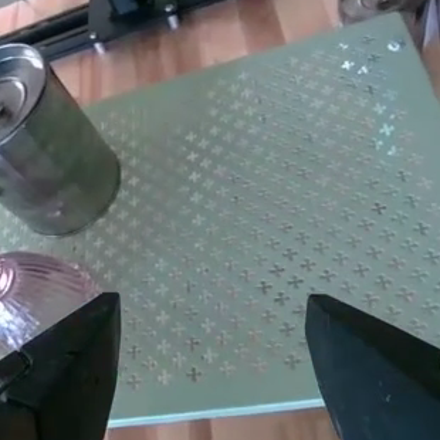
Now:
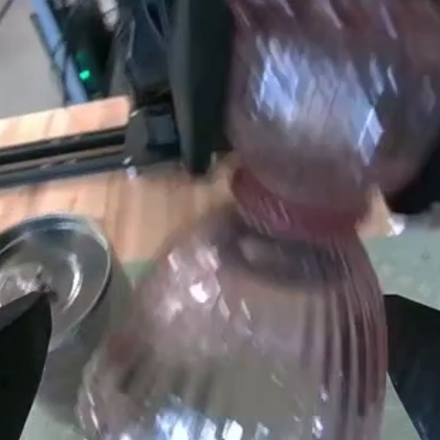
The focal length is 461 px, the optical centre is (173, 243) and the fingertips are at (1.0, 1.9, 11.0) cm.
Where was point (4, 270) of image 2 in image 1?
out of view
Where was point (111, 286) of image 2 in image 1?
[46, 91]
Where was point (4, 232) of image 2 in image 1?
out of view
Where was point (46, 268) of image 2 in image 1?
out of view
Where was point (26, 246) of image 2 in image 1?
out of view
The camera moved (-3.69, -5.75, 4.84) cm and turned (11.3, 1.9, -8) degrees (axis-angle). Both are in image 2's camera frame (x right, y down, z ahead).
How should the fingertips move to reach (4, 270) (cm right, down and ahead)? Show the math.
Match in image 1: out of view, so can't triangulate
Depth ≈ 20.9 cm
Right of the camera = (x - centre x) × depth / focal length = (4 - 173) × 20.9 / 461 = -7.7 cm
Down from the camera = (y - centre y) × depth / focal length = (270 - 243) × 20.9 / 461 = 1.2 cm
Offset = (right, down, depth) - fingertips = (-7.7, 1.2, 20.9) - (1.0, 1.9, 11.0) = (-8.7, -0.7, 9.9) cm
Would closing now pinch that exact spot? no
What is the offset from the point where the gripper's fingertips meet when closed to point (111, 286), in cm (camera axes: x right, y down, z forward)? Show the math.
Match in image 1: (46, 91)
Lens distortion: small
With the camera's turn undone = (46, 91) rotated by (-11.3, -1.9, 8) degrees = (51, 169)
Parallax in y = 169 - 286 = -117 px
Pixels from centre = 169 - 243 = -74 px
Depth = (focal length × move down - pixels from centre × move ahead) / parallax = (461 × (-5.75) - (-74) × 4.84) / (-117) = (-2650.75 - (-358.16)) / (-117) = -2292.59 / (-117) = 19.6 cm
Right of the camera = (x - centre x) × depth / focal length = (111 - 173) × 19.6 / 461 = -2.6 cm
Down from the camera = (y - centre y) × depth / focal length = (286 - 243) × 19.6 / 461 = 1.8 cm
Offset = (right, down, depth) - fingertips = (-2.6, 1.8, 19.6) - (1.0, 1.9, 11.0) = (-3.6, -0.1, 8.6) cm
Would closing now pinch that exact spot? no
